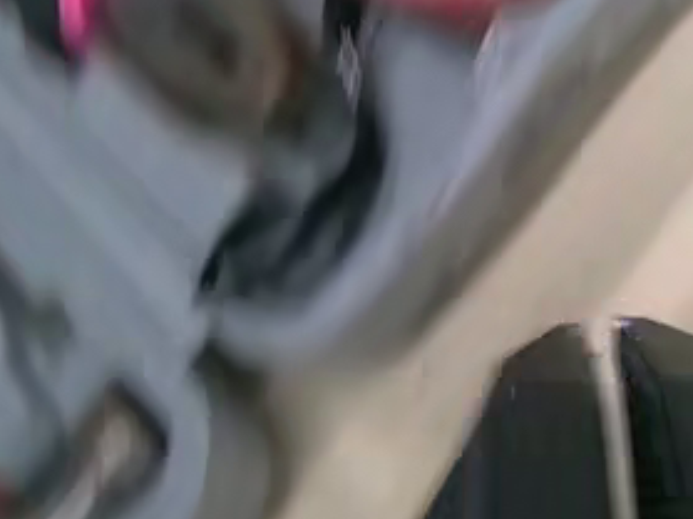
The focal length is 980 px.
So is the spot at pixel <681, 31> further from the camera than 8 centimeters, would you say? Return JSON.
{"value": true}
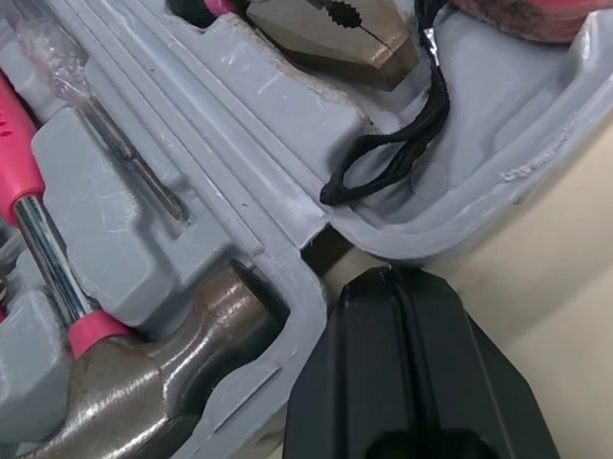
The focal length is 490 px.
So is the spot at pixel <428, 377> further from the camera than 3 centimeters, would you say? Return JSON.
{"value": true}
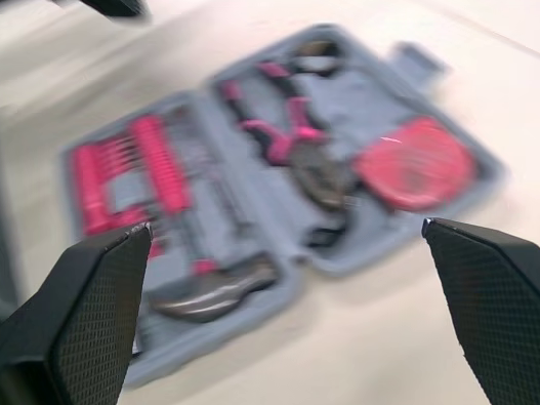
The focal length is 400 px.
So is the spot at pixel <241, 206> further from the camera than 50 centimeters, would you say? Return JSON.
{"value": false}
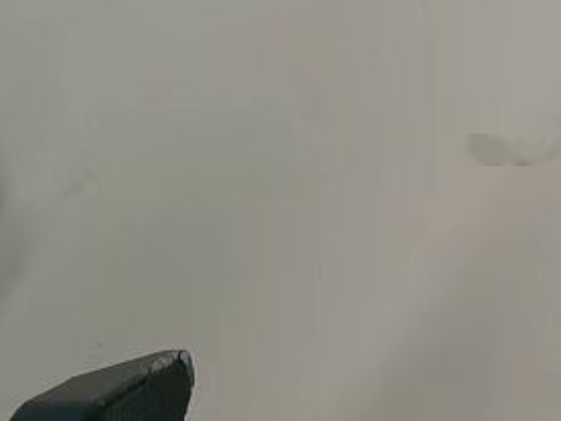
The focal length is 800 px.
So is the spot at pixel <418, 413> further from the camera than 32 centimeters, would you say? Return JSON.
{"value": false}
